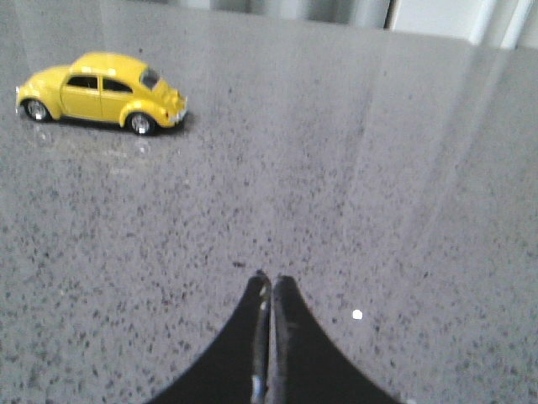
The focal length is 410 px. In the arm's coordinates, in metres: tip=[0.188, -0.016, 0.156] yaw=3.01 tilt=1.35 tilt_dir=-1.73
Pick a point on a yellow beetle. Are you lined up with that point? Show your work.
Yellow beetle: at (107, 87)
Going straight down, the gripper lands at: (264, 397)
Error right in the image ≈ -0.103 m
Error up in the image ≈ 0.181 m
Image right, in the arm's axes = (cos(yaw), sin(yaw)) = (cos(3.01), sin(3.01)) = (-0.991, 0.131)
Image up, in the arm's axes = (-sin(yaw), cos(yaw)) = (-0.131, -0.991)
Move = error right × image right + error up × image up = -0.103 × (-0.991, 0.131) + 0.181 × (-0.131, -0.991) = (0.078, -0.193) m
Goal = tip + move = (0.188, -0.016) + (0.078, -0.193) = (0.266, -0.209) m
Distance to move = √(0.078² + (-0.193)²) = 0.208 m
Lined up (within 0.02 m)? 0.208 ≥ 0.02, so no
